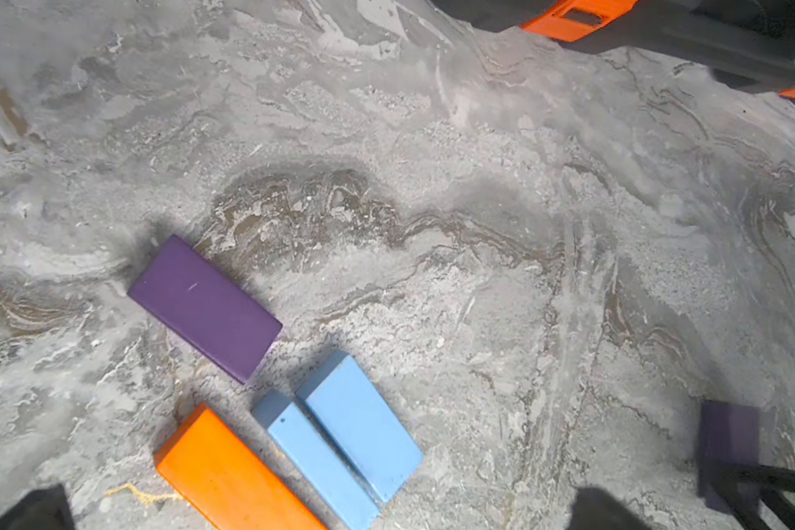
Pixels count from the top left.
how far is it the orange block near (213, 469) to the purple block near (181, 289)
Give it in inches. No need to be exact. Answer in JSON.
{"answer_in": 3}

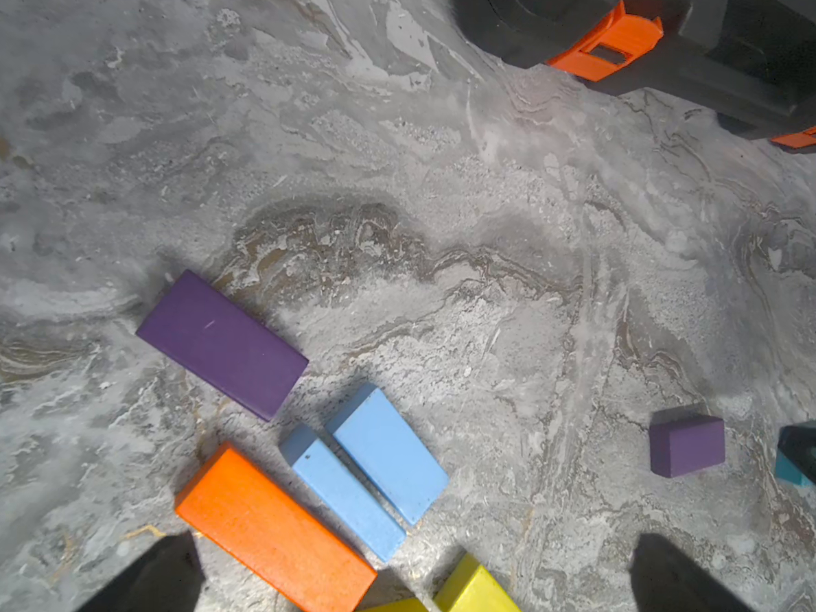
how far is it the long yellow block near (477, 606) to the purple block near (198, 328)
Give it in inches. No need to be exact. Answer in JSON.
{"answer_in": 7}

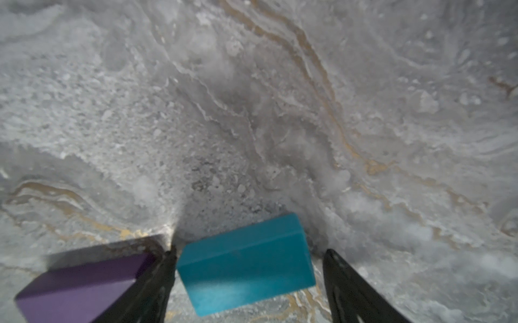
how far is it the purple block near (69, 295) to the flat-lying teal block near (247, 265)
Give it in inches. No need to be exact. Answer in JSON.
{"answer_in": 3}

